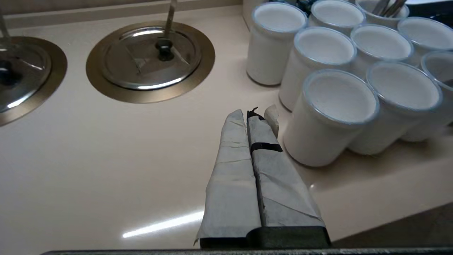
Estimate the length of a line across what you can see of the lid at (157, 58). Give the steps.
Physical size ≈ 22.3 cm
Edge pixels: (102, 58), (200, 58)
Size in pixels = 200 - 102 = 98 px
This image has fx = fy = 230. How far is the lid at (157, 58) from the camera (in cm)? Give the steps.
Distance = focal length · physical size / size in pixels = 230 · 22.3 / 98 = 52.3 cm
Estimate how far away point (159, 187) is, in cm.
36.1
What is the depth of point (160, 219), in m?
0.335
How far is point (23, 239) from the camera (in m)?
0.312
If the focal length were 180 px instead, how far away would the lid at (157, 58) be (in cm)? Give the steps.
Distance = focal length · physical size / size in pixels = 180 · 22.3 / 98 = 41.0 cm
